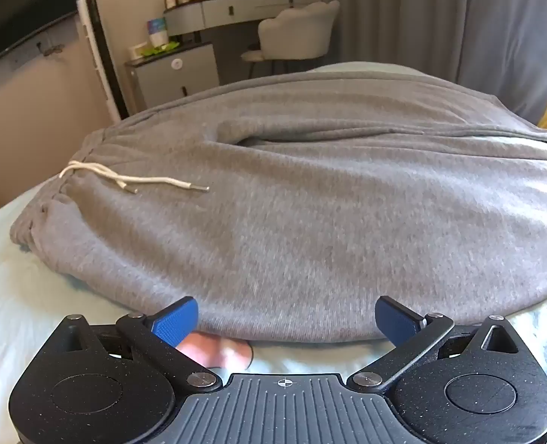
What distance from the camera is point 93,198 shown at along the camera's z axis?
0.284 meters

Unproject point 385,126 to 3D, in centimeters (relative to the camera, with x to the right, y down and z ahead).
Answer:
(14.7, -12.9, 33.9)

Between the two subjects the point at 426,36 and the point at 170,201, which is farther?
the point at 426,36

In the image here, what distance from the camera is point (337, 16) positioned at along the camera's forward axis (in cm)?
138.9

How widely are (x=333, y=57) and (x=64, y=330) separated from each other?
1.968m

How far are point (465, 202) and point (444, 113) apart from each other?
0.220 meters

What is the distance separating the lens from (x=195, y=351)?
174 millimetres

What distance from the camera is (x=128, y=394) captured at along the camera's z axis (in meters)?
0.051

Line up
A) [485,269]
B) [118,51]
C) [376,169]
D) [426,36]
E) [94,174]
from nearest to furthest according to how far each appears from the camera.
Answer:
1. [485,269]
2. [376,169]
3. [94,174]
4. [426,36]
5. [118,51]

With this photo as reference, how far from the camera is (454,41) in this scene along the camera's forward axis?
913 millimetres

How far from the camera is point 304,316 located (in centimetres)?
18.0

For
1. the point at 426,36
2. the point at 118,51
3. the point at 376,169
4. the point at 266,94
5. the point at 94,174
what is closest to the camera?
the point at 376,169

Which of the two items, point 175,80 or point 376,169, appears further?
point 175,80

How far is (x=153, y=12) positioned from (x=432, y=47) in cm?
153.7

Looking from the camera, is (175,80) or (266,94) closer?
(266,94)

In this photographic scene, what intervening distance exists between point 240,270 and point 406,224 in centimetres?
14.3

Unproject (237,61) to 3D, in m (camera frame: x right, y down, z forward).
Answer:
(-0.217, -0.939, 1.448)

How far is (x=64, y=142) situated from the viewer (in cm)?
134.1

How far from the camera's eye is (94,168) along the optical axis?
1.075 ft

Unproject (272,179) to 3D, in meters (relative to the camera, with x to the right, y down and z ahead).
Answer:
(-0.001, -0.042, 0.275)

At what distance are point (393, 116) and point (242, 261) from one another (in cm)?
30.9

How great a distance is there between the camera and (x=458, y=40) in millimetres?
889

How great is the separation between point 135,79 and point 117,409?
147.1cm
